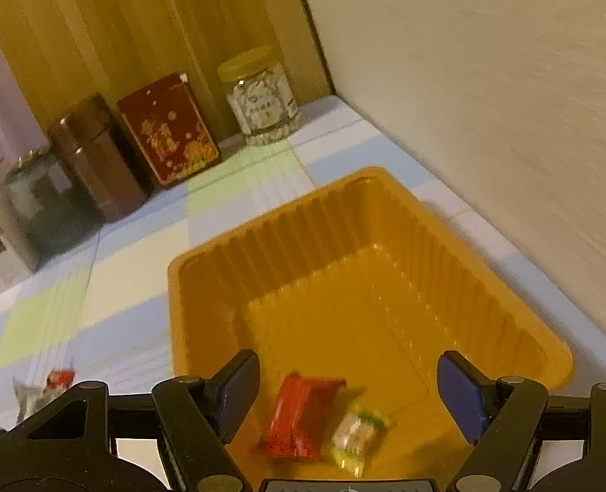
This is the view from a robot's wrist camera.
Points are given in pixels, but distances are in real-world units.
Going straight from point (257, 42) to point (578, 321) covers 640mm.
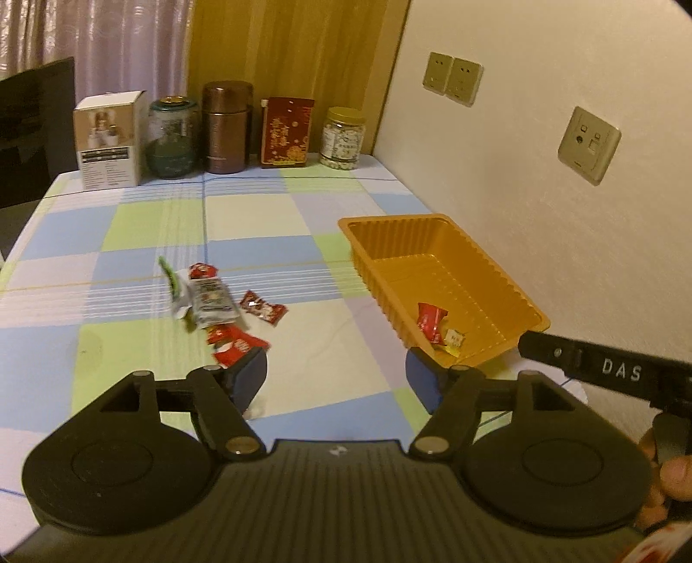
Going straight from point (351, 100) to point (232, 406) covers 823mm.
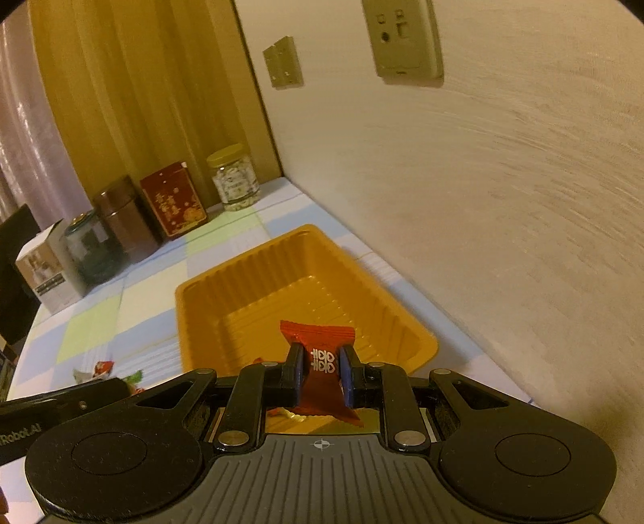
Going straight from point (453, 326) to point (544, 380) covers 128mm.
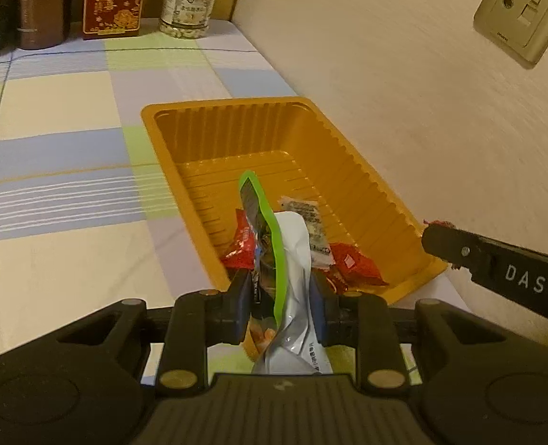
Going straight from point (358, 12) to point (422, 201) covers 267mm.
